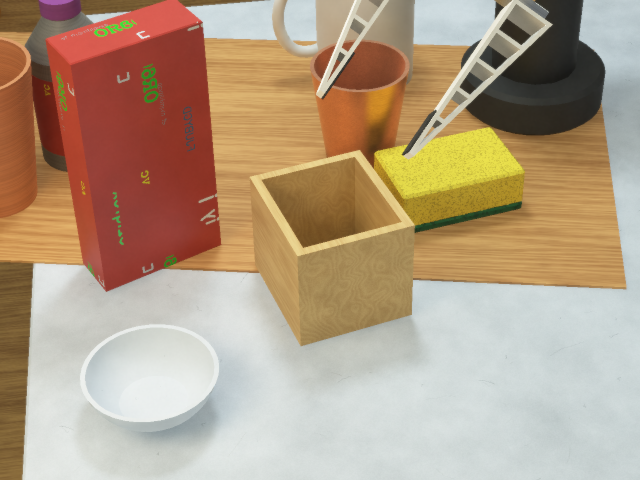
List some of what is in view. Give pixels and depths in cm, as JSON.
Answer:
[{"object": "bowl", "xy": [150, 377], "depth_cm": 85.9}, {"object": "box", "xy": [137, 140], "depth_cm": 87.2}]

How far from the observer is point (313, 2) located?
1246mm

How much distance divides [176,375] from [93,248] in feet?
0.385

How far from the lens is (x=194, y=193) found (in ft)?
3.032

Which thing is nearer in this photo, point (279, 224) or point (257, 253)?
point (279, 224)

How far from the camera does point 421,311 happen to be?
2.985 ft

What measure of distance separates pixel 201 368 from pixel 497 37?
31.2cm

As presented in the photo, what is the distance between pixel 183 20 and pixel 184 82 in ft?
0.135

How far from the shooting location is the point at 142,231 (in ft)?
3.006

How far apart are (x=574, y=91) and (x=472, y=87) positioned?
0.080m

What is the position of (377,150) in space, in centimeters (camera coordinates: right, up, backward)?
(4.4, 6.8, -101.6)

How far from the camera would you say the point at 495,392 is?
849mm

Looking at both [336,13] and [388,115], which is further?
[336,13]

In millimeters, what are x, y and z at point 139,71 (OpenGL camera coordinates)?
(-114, 106, -843)

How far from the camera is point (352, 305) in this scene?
0.878 metres

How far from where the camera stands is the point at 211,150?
0.912 metres

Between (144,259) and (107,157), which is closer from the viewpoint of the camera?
(107,157)

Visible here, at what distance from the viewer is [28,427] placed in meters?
0.833
